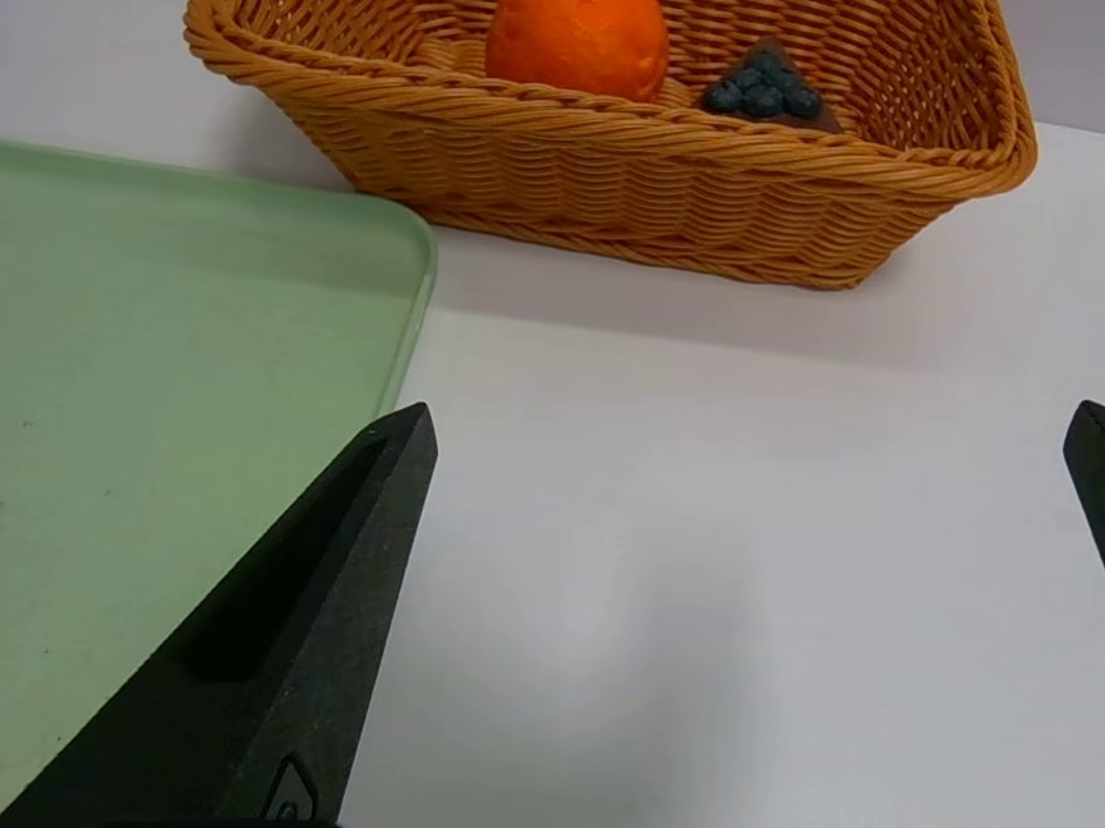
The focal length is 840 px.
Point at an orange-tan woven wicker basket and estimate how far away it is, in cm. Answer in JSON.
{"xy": [661, 183], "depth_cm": 30.6}
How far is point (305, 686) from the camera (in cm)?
8.0
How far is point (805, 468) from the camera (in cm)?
31.1
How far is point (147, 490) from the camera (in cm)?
26.5
